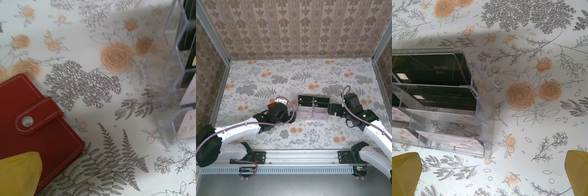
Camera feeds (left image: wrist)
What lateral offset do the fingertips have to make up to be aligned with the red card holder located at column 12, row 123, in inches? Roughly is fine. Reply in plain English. The lateral move that lines the hand up with the red card holder located at column 12, row 123 is 4 inches left.
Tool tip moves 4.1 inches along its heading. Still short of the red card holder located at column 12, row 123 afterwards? no
